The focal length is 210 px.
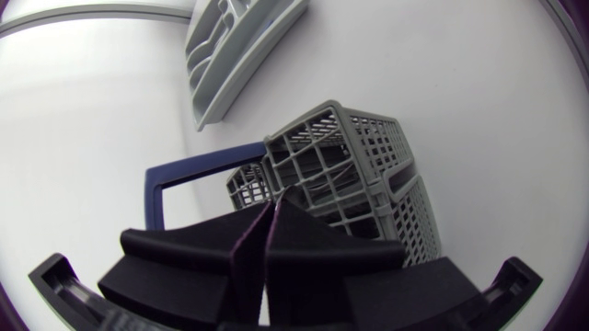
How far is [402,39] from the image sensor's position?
6.69 inches

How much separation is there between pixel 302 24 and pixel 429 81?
0.20m

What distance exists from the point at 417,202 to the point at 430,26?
17.1 centimetres

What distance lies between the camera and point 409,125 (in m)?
0.18

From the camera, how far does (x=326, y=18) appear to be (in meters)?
0.23

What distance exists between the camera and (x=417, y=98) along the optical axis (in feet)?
0.56

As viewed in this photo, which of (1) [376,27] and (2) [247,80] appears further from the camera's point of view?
(2) [247,80]

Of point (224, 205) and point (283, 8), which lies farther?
point (224, 205)

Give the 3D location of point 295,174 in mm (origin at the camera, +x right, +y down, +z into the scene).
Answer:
(7, 17, 143)

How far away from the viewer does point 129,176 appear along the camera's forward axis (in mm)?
533

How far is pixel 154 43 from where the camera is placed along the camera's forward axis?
30.85 inches

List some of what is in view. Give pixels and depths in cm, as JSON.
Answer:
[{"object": "basket", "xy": [368, 156], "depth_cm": 11.0}]

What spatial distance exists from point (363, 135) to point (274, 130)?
222mm

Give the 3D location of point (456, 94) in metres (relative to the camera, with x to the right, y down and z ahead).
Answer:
(0.157, -0.051, 0.140)

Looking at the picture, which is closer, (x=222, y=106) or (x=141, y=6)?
(x=222, y=106)

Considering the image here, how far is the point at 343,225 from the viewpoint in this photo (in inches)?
4.22

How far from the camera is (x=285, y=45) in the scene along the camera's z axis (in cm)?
29.4

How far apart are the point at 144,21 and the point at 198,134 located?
857 millimetres
